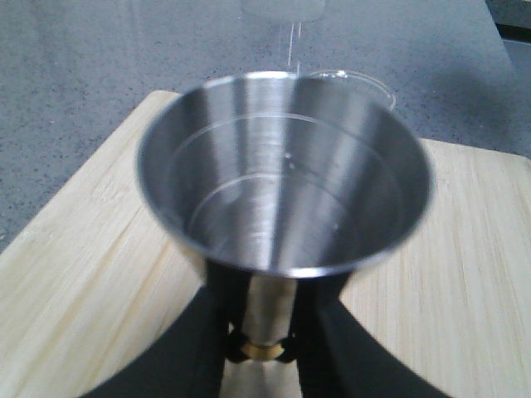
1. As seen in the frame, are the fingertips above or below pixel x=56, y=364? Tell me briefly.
The fingertips appear above pixel x=56, y=364 in the frame.
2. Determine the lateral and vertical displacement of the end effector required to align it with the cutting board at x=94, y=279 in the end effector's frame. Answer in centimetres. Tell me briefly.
Shift 7.6 centimetres left and 3.5 centimetres down.
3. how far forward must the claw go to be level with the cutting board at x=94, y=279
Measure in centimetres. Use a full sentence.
Moving straight along its axis, the tool tip reaches the level of the cutting board at x=94, y=279 after 6.3 centimetres.
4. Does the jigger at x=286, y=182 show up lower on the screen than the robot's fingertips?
No.
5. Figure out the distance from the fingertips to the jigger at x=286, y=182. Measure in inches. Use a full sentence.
The distance separating the jigger at x=286, y=182 from the fingertips is 1.6 inches.
